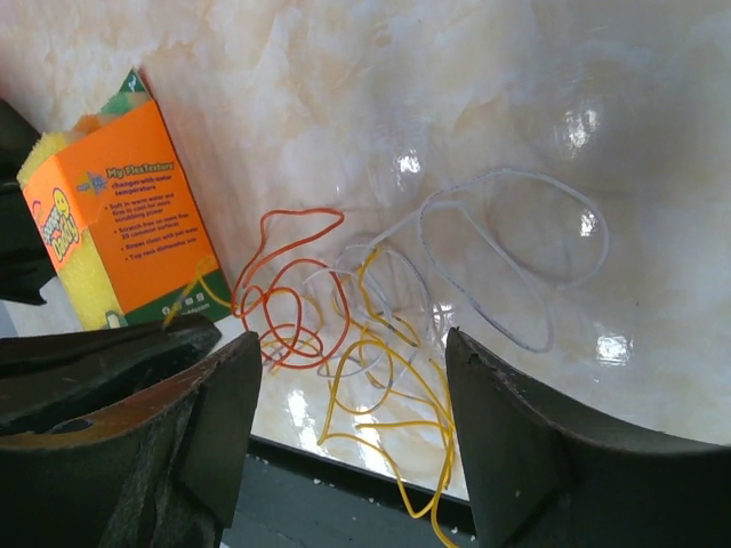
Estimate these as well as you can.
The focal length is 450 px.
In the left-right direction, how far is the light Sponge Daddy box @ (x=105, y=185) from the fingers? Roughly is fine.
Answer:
left: 14 cm
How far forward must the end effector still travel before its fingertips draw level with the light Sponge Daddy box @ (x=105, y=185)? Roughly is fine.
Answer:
11 cm
